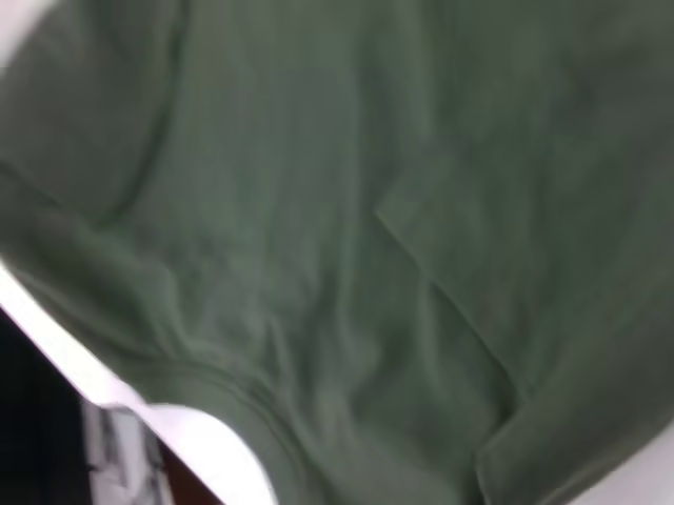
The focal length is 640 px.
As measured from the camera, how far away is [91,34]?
1.560ft
